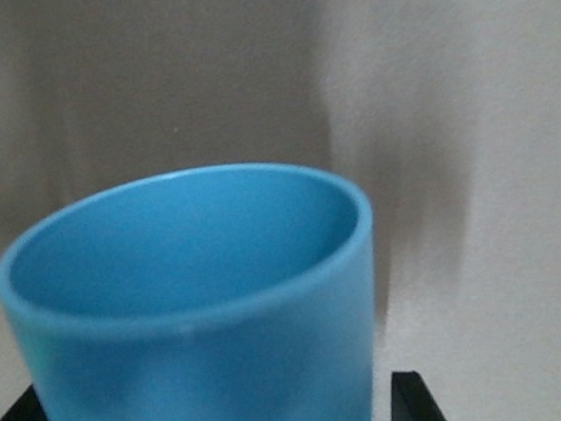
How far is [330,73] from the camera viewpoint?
143 millimetres

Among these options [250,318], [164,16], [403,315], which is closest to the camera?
[250,318]

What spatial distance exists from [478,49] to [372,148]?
3.7 centimetres

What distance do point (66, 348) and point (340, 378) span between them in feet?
0.186

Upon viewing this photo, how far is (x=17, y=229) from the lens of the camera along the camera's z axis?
159 mm

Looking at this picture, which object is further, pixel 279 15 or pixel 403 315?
pixel 403 315

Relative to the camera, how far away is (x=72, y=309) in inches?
5.61

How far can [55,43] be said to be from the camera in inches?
5.49

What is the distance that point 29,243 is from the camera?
13.6 cm

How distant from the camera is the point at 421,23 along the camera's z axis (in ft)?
0.457

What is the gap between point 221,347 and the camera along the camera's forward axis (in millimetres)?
97

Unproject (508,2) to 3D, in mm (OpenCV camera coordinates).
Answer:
(58, -53, 138)

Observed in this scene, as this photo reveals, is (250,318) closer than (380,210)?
Yes

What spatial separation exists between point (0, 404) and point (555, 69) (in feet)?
0.634

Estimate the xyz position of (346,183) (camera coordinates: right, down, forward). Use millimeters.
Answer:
(17, -7, 144)

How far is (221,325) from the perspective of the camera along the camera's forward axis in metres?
0.095

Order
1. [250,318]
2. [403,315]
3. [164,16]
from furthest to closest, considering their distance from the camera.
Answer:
[403,315] → [164,16] → [250,318]

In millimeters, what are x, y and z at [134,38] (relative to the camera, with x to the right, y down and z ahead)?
(-38, -44, 139)

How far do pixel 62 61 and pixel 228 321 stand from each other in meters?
0.088

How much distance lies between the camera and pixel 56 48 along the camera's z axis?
14.0cm

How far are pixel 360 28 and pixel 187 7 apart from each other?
0.146 feet

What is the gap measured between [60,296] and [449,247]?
0.353ft

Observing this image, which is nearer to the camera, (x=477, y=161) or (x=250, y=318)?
(x=250, y=318)
